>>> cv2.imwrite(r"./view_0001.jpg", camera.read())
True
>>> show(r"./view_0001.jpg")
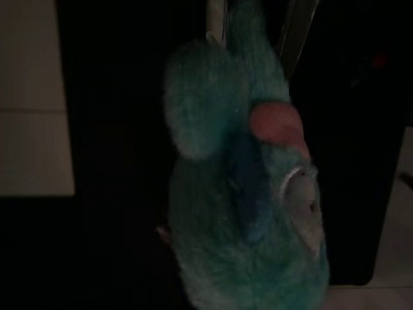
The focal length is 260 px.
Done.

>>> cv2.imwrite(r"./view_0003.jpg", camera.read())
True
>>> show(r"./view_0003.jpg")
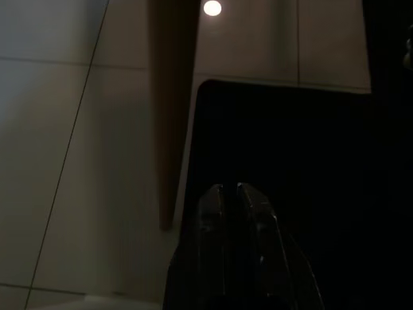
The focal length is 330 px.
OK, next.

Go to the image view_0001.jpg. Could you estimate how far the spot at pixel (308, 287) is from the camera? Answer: 0.10 m
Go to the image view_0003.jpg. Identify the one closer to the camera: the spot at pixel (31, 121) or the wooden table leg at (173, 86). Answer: The wooden table leg at (173, 86)
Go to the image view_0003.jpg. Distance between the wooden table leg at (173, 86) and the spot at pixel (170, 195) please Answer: 0.28 m
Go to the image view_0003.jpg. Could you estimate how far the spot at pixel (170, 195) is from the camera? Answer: 0.59 m
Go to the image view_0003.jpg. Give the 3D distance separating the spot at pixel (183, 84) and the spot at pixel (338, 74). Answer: 0.69 m
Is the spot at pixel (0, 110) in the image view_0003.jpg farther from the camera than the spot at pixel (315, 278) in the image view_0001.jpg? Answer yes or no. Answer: Yes
